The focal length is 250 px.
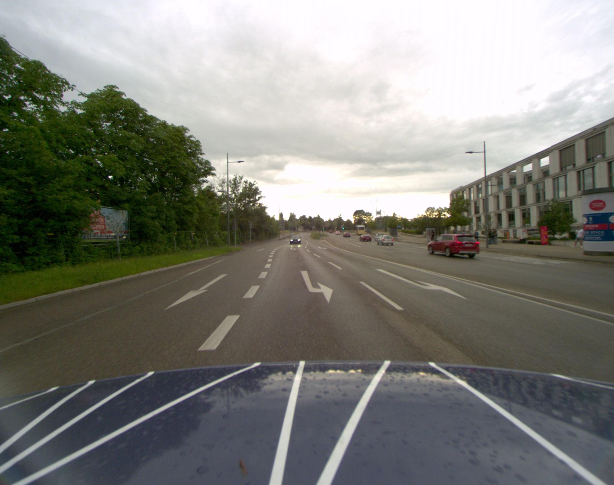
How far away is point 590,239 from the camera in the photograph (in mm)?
16000

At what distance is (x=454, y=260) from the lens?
16452mm

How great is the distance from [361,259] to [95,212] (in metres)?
16.9

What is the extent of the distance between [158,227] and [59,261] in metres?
7.03

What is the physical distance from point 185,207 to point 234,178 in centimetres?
2736

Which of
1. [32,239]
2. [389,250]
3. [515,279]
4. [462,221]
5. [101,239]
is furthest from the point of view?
[462,221]

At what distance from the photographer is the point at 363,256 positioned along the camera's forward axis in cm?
1748

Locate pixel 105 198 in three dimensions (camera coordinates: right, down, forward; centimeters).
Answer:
(-1323, -289, 1624)

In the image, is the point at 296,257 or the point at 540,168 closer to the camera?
the point at 296,257

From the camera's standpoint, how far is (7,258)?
1023 centimetres

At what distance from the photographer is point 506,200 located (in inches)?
2058

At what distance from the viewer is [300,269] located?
11.8 metres

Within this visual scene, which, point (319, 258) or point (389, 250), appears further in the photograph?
point (389, 250)

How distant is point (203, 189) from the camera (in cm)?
3371

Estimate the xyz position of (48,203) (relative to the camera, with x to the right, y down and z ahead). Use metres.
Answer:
(-11.24, -1.71, 10.70)

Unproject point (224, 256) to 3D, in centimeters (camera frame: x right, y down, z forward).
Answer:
(-681, 114, 2078)

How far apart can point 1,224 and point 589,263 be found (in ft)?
91.7

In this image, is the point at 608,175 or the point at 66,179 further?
the point at 608,175

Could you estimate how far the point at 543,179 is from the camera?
41.7 meters

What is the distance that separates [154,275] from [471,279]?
1328 centimetres

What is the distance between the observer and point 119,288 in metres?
8.87

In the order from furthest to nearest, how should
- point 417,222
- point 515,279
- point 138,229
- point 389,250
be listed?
1. point 417,222
2. point 389,250
3. point 138,229
4. point 515,279

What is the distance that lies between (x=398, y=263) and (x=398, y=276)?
13.9 ft
